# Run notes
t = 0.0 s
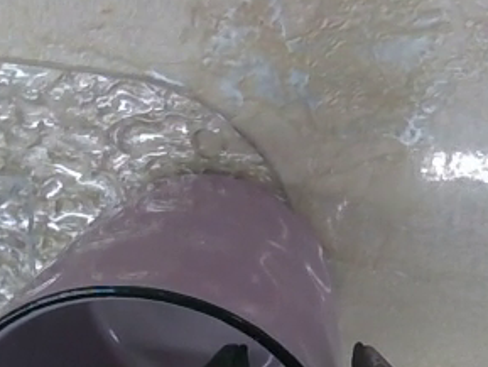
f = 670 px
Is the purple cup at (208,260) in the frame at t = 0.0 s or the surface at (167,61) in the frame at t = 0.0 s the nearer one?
The purple cup at (208,260) in the frame at t = 0.0 s.

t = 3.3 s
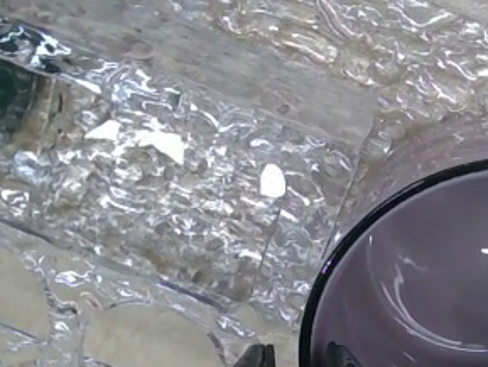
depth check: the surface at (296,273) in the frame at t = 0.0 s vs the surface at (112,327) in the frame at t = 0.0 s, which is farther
The surface at (112,327) in the frame at t = 0.0 s.

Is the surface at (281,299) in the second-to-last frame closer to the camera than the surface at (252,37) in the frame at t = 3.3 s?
Yep.

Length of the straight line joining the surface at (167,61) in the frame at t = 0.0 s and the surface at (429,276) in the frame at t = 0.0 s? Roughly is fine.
About 11 cm.

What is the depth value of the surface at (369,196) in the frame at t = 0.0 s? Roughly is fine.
About 21 cm.

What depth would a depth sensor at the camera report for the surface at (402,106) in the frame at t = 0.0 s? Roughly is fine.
About 20 cm.

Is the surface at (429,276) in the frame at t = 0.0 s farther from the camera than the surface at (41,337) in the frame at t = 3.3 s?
Yep.

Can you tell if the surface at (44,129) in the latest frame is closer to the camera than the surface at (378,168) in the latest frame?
Nope.

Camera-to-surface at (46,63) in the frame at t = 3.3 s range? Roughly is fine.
About 14 cm.

